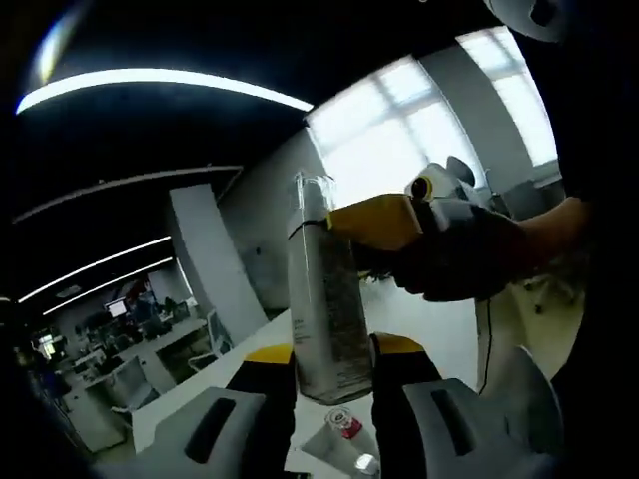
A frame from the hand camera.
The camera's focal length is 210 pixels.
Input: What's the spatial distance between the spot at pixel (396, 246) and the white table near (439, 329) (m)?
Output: 0.62
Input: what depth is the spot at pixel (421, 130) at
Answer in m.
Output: 1.91
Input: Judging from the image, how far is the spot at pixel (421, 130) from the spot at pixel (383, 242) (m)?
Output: 2.42
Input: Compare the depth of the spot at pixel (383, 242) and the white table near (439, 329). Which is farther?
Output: white table near (439, 329)
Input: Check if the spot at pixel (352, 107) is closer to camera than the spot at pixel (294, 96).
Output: No.
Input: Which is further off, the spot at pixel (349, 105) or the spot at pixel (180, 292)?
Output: spot at pixel (180, 292)
